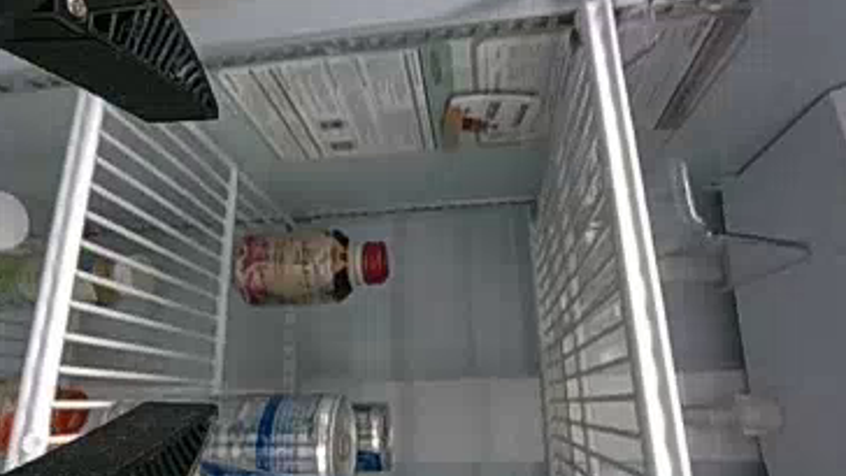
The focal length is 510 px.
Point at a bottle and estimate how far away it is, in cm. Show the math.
Location: (298, 268)
Endpoints: (233, 271), (388, 263)
Apparent size = √((388 - 233)² + (271 - 263)²) = 155 px
True size ≈ 13.3 cm
Distance = focal length × true size / apparent size = 510 × 13.3 / 155 = 43.8 cm
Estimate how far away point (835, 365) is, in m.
0.375
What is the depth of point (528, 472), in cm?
51.4
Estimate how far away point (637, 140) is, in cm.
43.8
